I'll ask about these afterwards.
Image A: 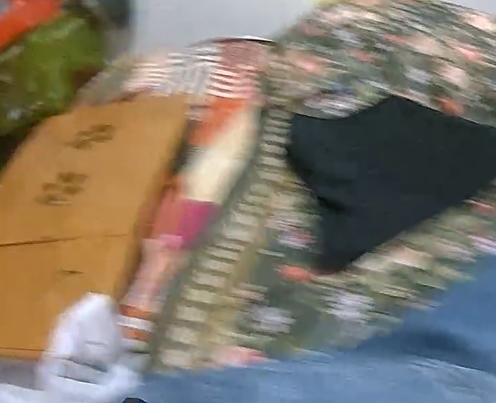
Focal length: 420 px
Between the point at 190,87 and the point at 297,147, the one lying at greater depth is the point at 190,87.
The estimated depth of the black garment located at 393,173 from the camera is 0.428 metres.
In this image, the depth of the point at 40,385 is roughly 0.442 metres.
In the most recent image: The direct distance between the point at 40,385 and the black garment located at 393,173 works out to 0.487 metres.
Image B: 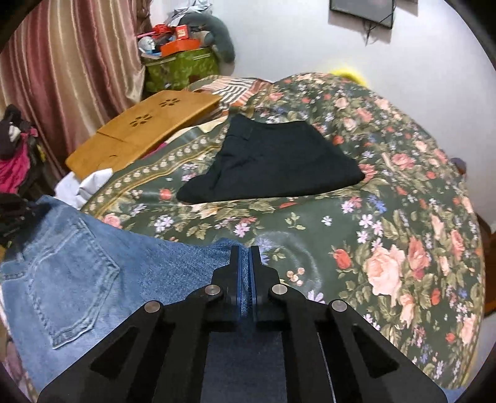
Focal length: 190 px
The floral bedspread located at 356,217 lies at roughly 0.175 metres from the camera.
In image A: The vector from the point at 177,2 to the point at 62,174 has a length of 1.087 metres.
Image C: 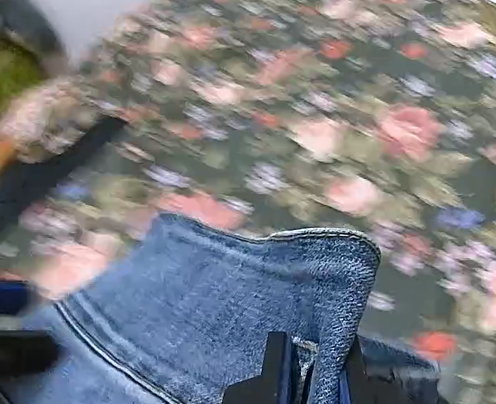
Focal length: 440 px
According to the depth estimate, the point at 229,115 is 0.402 metres from the camera.
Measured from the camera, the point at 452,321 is 0.195 metres away.
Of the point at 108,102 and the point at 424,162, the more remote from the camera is the point at 108,102.
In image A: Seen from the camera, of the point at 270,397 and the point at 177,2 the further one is the point at 177,2.
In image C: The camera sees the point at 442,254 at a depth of 0.227 metres.
